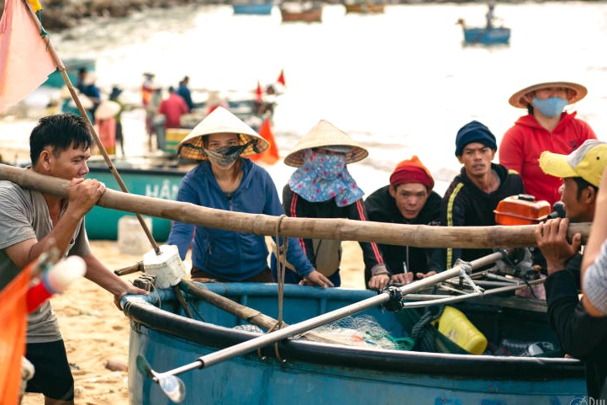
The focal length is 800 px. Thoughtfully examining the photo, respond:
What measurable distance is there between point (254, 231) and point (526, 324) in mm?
1938

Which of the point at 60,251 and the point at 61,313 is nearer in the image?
the point at 60,251

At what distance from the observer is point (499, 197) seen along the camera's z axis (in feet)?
16.5

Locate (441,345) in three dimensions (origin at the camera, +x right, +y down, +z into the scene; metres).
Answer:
(0.76, 0.78, 4.39)

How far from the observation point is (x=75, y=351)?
628cm

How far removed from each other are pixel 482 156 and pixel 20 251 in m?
2.86

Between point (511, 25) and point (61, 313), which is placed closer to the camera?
point (61, 313)

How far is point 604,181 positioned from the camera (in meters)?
2.68

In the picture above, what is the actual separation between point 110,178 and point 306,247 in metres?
5.31

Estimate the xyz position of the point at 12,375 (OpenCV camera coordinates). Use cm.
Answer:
(-90, 54, 249)

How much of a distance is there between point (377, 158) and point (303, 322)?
15896 mm

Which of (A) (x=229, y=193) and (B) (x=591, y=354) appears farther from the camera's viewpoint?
(A) (x=229, y=193)

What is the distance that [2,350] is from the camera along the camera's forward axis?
2477mm

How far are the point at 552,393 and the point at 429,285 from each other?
0.76 metres

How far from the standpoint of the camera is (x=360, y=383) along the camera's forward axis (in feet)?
12.0

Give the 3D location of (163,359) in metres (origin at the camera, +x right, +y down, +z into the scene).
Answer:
(-0.71, 0.79, 4.08)

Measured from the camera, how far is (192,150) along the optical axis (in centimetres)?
543

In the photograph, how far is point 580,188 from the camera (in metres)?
3.15

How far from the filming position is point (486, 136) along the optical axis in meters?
5.06

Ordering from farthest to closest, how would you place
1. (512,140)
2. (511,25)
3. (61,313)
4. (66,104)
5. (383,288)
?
(511,25) > (66,104) > (61,313) > (512,140) > (383,288)

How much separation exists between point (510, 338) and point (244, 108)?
14739 millimetres

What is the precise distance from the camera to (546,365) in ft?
11.9

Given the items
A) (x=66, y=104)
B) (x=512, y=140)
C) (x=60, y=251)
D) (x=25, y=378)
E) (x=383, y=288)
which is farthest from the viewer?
(x=66, y=104)
